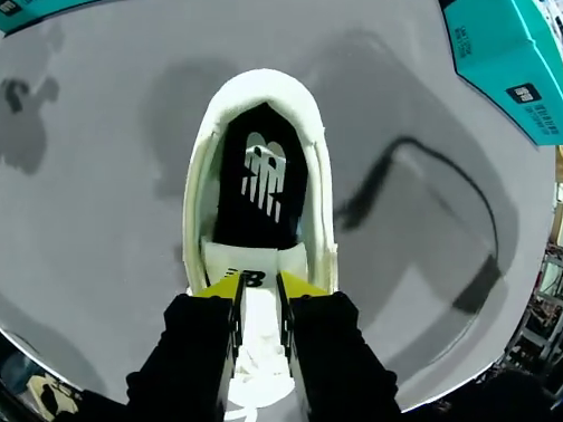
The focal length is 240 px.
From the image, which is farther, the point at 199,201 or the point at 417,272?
the point at 417,272

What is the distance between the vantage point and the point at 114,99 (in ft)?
0.556

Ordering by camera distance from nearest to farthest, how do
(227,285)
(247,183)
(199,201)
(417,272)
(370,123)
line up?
1. (227,285)
2. (199,201)
3. (247,183)
4. (370,123)
5. (417,272)

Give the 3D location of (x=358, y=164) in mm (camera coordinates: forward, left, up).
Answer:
(214, -73, 43)

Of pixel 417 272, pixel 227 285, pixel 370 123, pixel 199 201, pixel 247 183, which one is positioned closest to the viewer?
pixel 227 285

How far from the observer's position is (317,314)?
0.077 m

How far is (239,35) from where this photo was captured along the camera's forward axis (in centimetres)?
17.9

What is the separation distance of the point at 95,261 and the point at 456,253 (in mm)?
437

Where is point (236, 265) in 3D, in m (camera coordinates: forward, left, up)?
(0.124, 0.024, -0.030)

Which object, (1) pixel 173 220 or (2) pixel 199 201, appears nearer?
(2) pixel 199 201

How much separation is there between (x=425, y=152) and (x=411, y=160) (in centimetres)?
2.4

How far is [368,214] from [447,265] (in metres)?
0.157

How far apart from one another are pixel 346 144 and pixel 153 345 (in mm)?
302

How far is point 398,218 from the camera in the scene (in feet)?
0.753

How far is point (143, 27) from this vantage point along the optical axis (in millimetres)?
159

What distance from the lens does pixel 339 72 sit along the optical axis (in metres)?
0.198

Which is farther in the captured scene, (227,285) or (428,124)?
(428,124)

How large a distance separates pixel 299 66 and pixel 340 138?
0.079m

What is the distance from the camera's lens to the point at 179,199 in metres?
0.195

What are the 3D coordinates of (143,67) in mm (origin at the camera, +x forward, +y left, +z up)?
(169, 131, 137)

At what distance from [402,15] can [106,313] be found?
519 millimetres

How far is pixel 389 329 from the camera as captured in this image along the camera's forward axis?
25.4 centimetres

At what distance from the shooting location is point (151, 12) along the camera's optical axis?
15.7 centimetres
